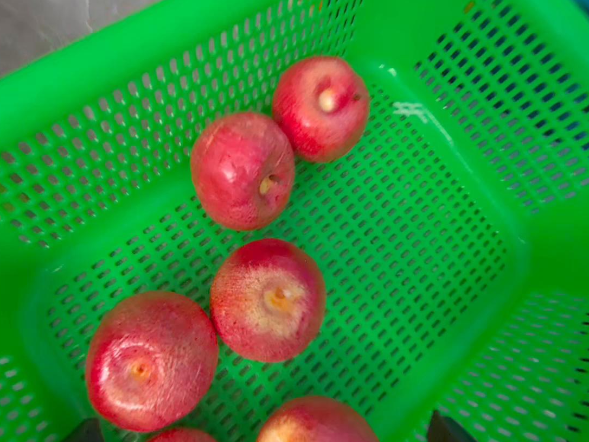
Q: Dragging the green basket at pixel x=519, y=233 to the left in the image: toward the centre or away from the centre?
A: toward the centre
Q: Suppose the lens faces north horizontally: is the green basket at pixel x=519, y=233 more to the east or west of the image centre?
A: east
